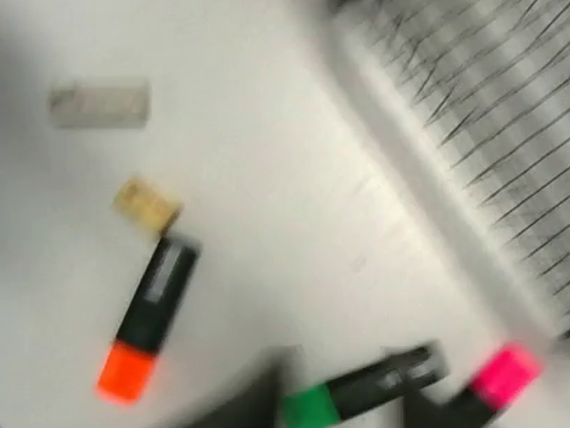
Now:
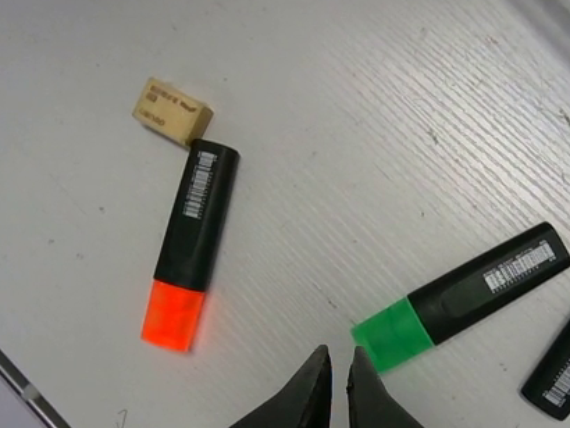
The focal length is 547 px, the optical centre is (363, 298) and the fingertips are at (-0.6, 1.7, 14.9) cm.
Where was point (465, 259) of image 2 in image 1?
[371, 356]
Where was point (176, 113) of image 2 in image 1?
[152, 208]
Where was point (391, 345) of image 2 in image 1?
[309, 416]
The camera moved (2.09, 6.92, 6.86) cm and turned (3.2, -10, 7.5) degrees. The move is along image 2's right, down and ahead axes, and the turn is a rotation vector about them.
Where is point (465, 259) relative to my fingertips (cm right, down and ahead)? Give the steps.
In image 1: (371, 356)
Lens distortion: small
With the camera's turn undone = (371, 356) rotated by (-3.2, 10, -7.5) degrees = (478, 381)
Disparity in y = 381 − 259 = 122 px
Pixels from centre = 381 − 298 = 83 px
Depth = (focal length × move down − pixels from centre × move ahead) / disparity = (547 × 6.92 − 83 × 6.86) / 122 = (3785.24 − 569.38) / 122 = 3215.86 / 122 = 26.4 cm
Right of the camera = (x − centre x) × depth / focal length = (465 − 363) × 26.4 / 547 = 4.9 cm
Down from the camera = (y − centre y) × depth / focal length = (259 − 298) × 26.4 / 547 = -1.9 cm
From the fingertips = (right, down, depth) − fingertips = (4.9, -1.9, 26.4) − (-0.6, 1.7, 14.9) = (5.5, -3.6, 11.5) cm
Would closing now pinch that exact spot? no
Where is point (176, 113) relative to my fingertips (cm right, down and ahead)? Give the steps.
In image 1: (152, 208)
Lens distortion: small
With the camera's turn undone = (152, 208) rotated by (-3.2, 10, -7.5) degrees = (249, 263)
Disparity in y = 263 − 113 = 150 px
Pixels from centre = 263 − 298 = -35 px
Depth = (focal length × move down − pixels from centre × move ahead) / disparity = (547 × 6.92 − (-35) × 6.86) / 150 = (3785.24 − (-240.1)) / 150 = 4025.34 / 150 = 26.8 cm
Right of the camera = (x − centre x) × depth / focal length = (176 − 363) × 26.8 / 547 = -9.2 cm
Down from the camera = (y − centre y) × depth / focal length = (113 − 298) × 26.8 / 547 = -9.1 cm
From the fingertips = (right, down, depth) − fingertips = (-9.2, -9.1, 26.8) − (-0.6, 1.7, 14.9) = (-8.6, -10.8, 11.9) cm
Would closing now pinch that exact spot? no
